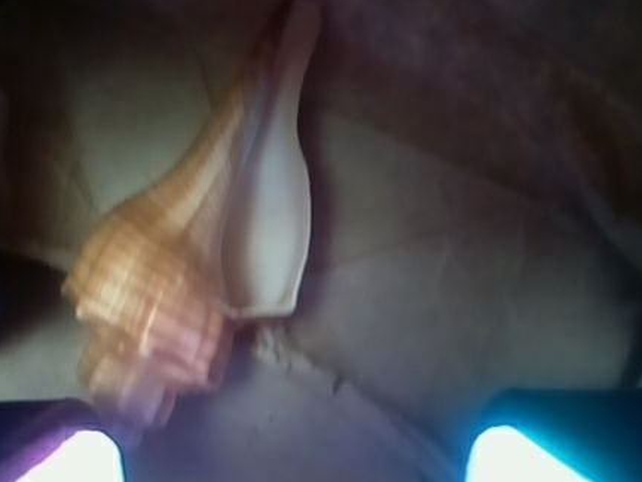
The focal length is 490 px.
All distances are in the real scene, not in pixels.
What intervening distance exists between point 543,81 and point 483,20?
0.056 feet

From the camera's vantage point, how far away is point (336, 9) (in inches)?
3.86

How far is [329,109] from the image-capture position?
0.325 feet

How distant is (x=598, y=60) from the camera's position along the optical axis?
0.330 feet

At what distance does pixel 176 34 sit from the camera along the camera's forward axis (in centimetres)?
9.9

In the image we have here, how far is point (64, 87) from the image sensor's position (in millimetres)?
96

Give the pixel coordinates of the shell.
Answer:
[205,234]

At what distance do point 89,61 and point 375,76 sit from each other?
5.8 cm

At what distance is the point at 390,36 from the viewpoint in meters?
0.099

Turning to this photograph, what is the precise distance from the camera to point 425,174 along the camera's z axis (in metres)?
0.101

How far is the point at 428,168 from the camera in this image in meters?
0.102

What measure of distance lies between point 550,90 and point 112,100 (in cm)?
8.8

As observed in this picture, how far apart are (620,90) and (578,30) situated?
15 mm

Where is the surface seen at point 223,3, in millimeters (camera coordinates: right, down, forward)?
(-19, -48, 98)

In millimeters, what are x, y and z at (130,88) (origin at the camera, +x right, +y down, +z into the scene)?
(-39, -31, 98)
